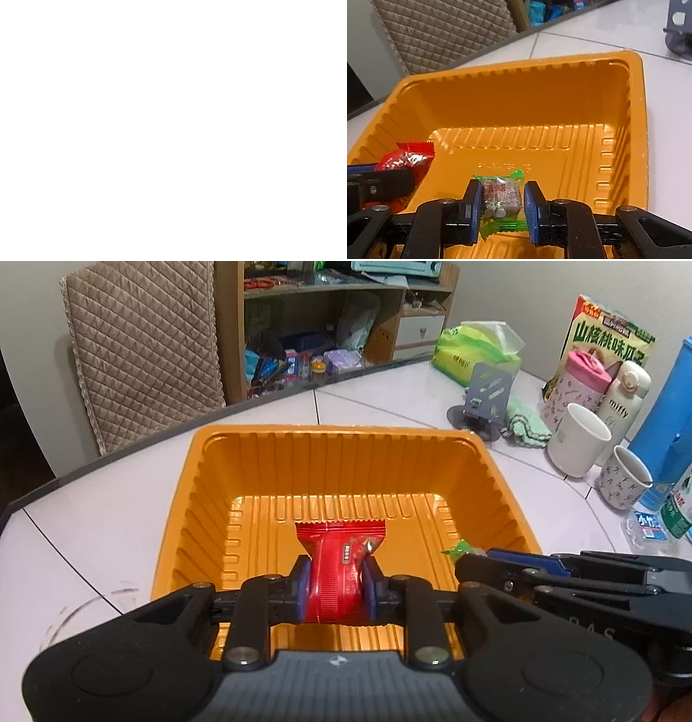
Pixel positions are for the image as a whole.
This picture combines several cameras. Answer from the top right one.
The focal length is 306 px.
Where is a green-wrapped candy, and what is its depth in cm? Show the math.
Pixel: (501, 195)
Edges: (498, 176), (504, 232)
Size in pixels = √((504 − 498)² + (232 − 176)²) = 56 px
Real size ≈ 2.5 cm
Distance from the camera = focal length × real size / size in pixels = 306 × 2.5 / 56 = 13.7 cm
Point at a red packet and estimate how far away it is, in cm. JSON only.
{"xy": [407, 156], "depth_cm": 20.1}
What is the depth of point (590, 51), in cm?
39.1
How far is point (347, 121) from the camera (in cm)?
48.8
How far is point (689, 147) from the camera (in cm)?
23.6
